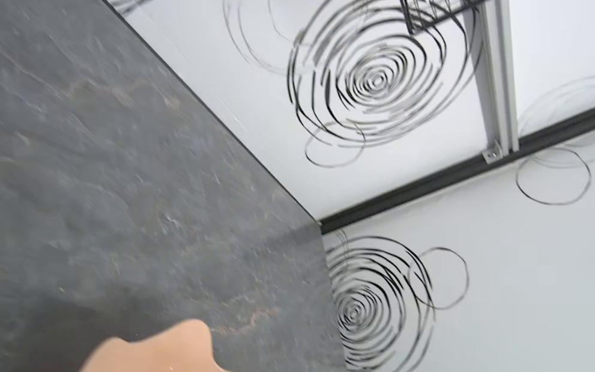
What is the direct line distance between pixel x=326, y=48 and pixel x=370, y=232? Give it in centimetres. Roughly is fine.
45 cm or so.
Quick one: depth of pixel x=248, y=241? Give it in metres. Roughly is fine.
0.59 m or so.
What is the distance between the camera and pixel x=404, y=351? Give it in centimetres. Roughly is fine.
Close to 80 cm.
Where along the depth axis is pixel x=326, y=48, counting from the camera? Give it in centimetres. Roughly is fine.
65 cm.
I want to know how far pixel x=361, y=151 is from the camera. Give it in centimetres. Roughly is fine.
I'd estimate 84 cm.
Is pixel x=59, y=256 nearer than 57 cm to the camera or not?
Yes.
